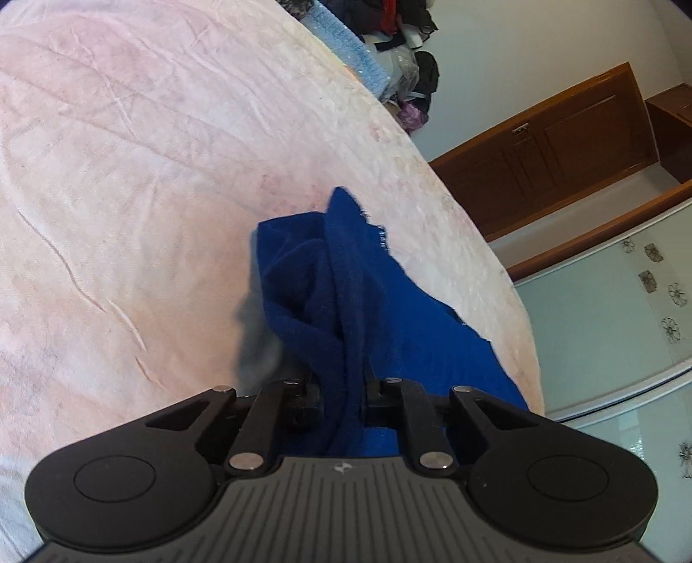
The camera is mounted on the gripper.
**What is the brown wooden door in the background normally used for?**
Closing off an opening

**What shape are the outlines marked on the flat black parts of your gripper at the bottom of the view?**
Oval

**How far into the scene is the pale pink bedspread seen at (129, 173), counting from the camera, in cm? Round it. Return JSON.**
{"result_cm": 14}

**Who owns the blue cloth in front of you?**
Can't tell from the photo

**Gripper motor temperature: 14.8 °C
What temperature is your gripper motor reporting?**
My gripper motor is reporting 14.8 °C.

